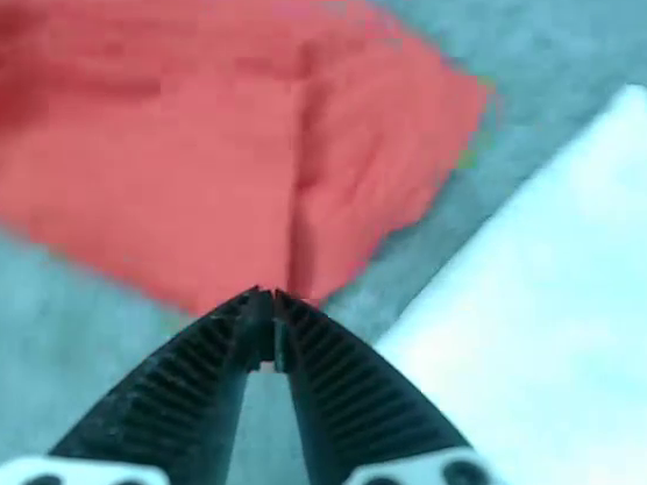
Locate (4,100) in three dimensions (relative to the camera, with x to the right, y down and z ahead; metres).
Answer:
(-0.109, -0.048, 0.176)

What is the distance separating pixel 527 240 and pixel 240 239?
0.105 metres

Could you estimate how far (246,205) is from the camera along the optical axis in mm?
196

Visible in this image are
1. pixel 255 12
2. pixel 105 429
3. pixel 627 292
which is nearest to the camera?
pixel 105 429

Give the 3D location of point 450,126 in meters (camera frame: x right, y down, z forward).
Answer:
(0.047, -0.043, 0.197)

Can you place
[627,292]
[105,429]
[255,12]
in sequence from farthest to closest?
[627,292] > [255,12] > [105,429]

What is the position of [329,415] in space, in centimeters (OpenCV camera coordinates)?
(0.1, 3.0, 9.3)

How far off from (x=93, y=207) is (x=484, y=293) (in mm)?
145

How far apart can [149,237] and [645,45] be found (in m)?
0.197

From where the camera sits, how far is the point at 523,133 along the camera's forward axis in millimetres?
203

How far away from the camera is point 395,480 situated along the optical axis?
77 millimetres

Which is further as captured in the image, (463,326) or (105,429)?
(463,326)

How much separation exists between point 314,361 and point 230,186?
101 mm

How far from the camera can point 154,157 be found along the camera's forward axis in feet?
0.613

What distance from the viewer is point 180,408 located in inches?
3.63

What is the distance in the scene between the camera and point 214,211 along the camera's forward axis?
0.195 meters

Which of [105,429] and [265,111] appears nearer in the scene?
[105,429]

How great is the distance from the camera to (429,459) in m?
0.081

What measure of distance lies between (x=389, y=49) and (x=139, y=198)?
0.341 feet

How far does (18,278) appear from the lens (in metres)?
0.194

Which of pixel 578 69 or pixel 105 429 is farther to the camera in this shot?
pixel 578 69

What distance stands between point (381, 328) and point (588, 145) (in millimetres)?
103

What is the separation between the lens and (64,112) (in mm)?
181
